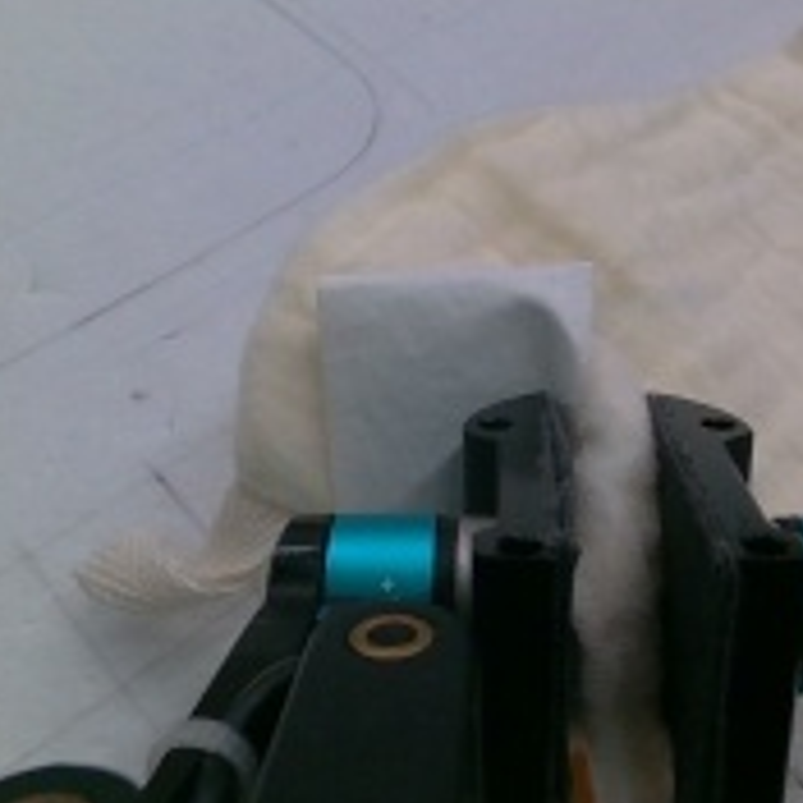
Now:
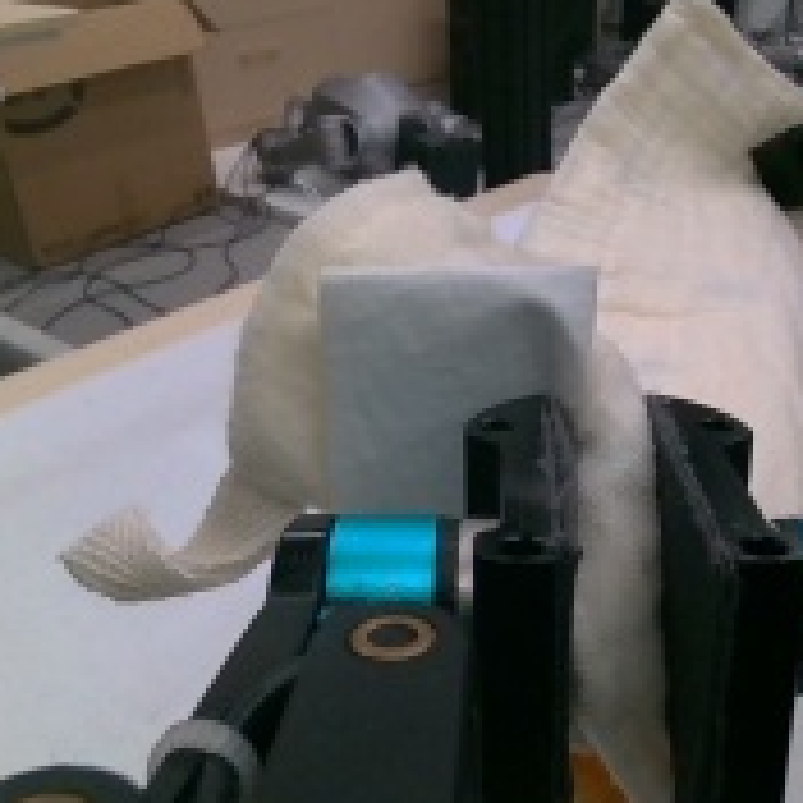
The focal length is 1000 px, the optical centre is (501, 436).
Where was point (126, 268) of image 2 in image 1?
out of view
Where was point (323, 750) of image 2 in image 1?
on the gripper
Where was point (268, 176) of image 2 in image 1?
out of view
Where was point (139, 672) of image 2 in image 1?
out of view
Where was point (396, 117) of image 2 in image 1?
out of view
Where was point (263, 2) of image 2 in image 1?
out of view
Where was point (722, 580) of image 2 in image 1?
on the gripper
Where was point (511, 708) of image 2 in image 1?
on the gripper
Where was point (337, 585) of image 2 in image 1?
on the gripper
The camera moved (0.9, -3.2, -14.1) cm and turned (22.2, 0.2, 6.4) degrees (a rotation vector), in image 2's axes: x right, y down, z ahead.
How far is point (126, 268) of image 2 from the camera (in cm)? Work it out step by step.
Same point in image 1: out of view, so can't triangulate
Depth: about 232.9 cm
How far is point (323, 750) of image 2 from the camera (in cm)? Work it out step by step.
Same point in image 1: it moves with the camera, so can't triangulate
Depth: about 6.2 cm
